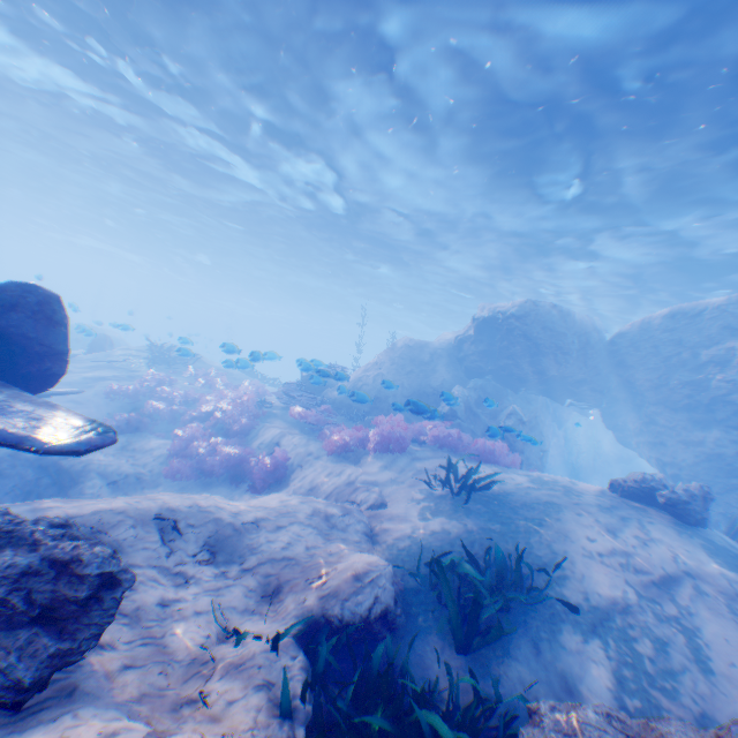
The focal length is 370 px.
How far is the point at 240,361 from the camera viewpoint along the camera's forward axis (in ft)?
42.1

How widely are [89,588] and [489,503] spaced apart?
7.02 meters

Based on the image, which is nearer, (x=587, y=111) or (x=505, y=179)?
(x=587, y=111)

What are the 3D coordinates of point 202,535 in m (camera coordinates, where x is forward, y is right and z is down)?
(5.42, -2.45, 2.45)

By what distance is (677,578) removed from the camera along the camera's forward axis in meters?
6.11

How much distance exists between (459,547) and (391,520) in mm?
1517

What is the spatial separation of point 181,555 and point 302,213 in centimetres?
2112

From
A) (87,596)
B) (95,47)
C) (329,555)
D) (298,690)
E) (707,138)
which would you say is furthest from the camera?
(95,47)

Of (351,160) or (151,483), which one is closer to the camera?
(151,483)

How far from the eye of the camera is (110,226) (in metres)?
35.6

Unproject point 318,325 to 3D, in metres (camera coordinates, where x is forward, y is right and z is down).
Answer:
(67.75, -9.21, -7.94)

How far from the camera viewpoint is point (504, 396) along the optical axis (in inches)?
649

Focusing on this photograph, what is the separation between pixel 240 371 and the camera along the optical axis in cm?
2528

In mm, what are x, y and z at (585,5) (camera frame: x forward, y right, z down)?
(8203, 4807, -8088)

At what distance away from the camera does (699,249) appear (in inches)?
637

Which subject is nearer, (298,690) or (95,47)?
(298,690)

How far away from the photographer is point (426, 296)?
33.3 meters

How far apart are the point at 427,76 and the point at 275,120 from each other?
6606 mm

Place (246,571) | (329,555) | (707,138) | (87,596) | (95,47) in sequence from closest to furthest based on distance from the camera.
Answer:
(87,596)
(246,571)
(329,555)
(707,138)
(95,47)

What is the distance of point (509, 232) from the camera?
61.2 feet

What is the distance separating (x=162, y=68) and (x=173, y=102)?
5.76 feet

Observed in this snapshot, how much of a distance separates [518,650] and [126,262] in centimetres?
6225

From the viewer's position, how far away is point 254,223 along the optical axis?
25.8 meters
